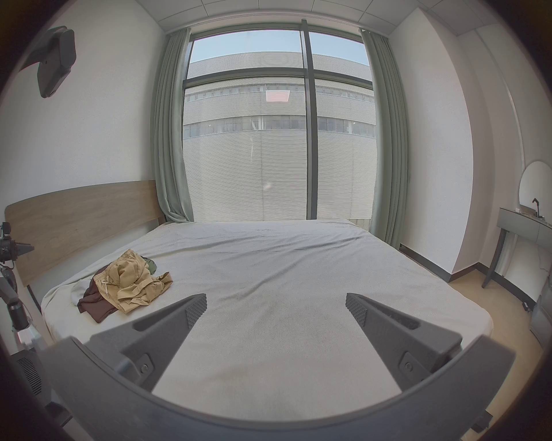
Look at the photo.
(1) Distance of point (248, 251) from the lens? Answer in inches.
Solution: About 32.6 in.
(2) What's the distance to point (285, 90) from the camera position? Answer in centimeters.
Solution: It's 130.1 cm away.
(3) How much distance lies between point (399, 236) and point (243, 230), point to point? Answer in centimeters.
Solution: Roughly 171.9 cm in a straight line.
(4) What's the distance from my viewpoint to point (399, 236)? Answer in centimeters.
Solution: Depth: 142.6 cm.
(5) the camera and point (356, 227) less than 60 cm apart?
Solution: nope
